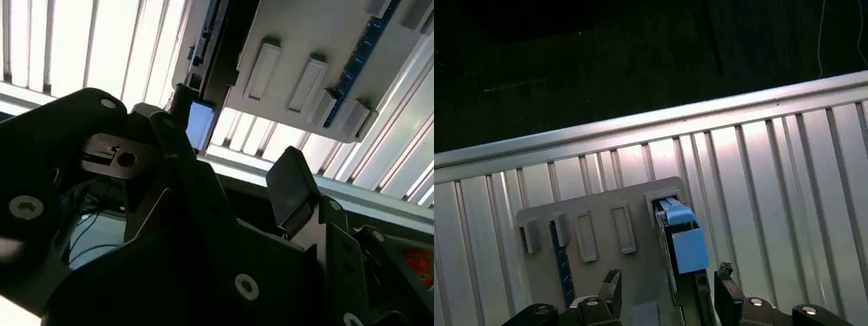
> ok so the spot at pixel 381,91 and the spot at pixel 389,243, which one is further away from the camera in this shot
The spot at pixel 381,91.
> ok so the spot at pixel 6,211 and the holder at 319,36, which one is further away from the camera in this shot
The holder at 319,36.
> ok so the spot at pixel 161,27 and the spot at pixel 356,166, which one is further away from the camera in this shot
The spot at pixel 356,166.
